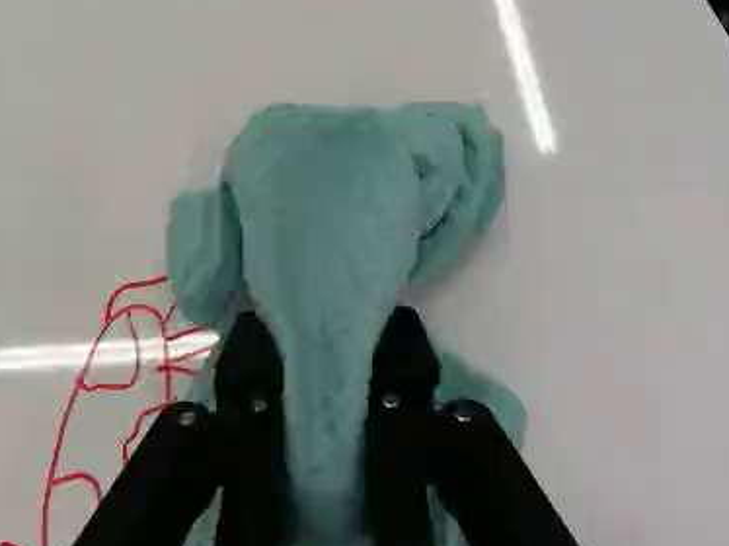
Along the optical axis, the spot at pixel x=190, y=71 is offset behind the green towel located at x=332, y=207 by 0.105 meters.
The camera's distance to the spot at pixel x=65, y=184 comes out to 0.234 meters.
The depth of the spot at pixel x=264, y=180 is 0.149 meters.
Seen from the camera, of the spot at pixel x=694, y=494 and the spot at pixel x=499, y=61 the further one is the spot at pixel x=499, y=61.
